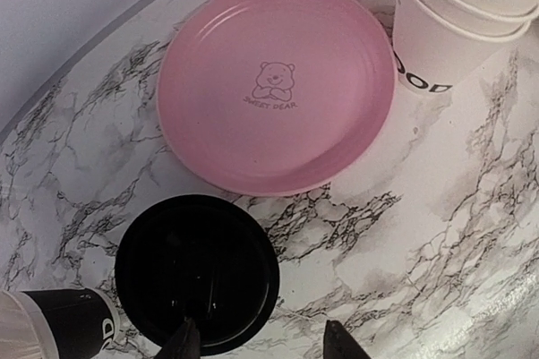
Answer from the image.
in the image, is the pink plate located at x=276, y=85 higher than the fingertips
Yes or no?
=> yes
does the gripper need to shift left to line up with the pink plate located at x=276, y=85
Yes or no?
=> no
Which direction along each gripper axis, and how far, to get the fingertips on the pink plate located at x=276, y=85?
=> 0.014 m to the right, 0.057 m up and 0.194 m forward
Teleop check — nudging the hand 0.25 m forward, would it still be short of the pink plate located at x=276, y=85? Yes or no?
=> no
